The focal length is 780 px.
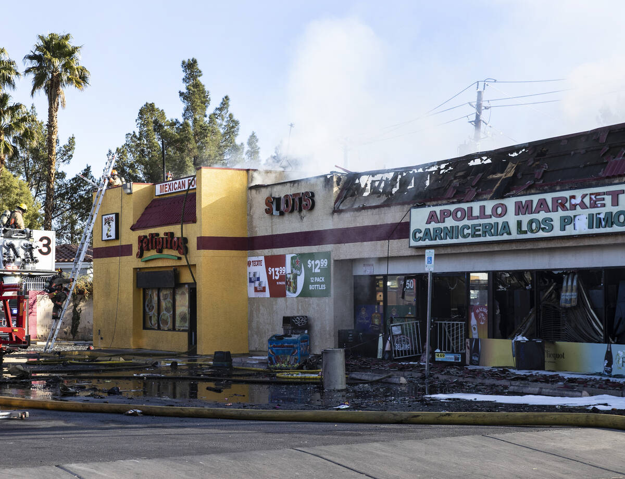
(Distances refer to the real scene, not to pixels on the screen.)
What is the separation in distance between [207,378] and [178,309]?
10.8 metres

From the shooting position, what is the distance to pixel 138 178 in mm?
58875

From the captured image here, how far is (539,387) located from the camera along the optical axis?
15.4 metres

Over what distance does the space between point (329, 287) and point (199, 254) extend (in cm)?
531

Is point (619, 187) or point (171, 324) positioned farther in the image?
point (171, 324)

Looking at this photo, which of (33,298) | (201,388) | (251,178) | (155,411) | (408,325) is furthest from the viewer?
(33,298)

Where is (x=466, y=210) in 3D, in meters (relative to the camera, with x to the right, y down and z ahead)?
(3.87, -0.73, 19.73)

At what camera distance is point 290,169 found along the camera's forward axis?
34469 millimetres

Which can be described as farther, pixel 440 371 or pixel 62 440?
pixel 440 371

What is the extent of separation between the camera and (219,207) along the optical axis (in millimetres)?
27031

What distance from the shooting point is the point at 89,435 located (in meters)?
9.98

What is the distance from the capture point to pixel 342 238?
78.2 feet

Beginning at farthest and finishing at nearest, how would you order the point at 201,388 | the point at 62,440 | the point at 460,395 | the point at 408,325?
the point at 408,325 → the point at 201,388 → the point at 460,395 → the point at 62,440

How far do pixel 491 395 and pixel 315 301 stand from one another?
10326 millimetres

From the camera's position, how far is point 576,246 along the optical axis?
1798cm

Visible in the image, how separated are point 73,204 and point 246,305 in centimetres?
3600

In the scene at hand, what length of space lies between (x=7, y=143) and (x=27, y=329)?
25.4m

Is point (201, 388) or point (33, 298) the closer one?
point (201, 388)

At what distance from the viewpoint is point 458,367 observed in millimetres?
19516

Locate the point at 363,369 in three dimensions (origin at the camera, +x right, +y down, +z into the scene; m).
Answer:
(1.29, 3.28, 19.77)

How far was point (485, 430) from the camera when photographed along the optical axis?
33.5 feet

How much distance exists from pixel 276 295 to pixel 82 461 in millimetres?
18283

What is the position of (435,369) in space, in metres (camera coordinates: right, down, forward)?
(3.01, 3.20, 19.25)
